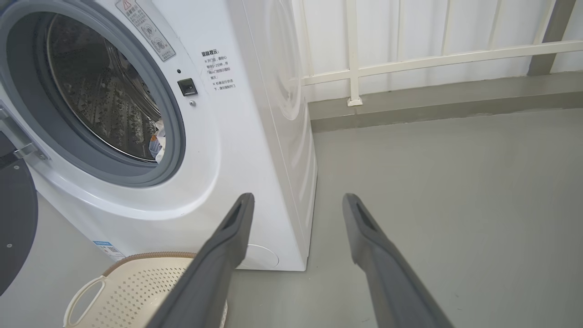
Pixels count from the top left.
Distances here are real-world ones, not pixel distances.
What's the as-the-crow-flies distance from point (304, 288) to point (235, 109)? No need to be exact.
42 centimeters
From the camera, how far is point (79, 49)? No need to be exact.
50 centimeters
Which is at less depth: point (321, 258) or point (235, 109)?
point (235, 109)
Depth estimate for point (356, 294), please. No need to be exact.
46 centimeters
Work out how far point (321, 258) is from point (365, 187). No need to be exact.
29 centimeters
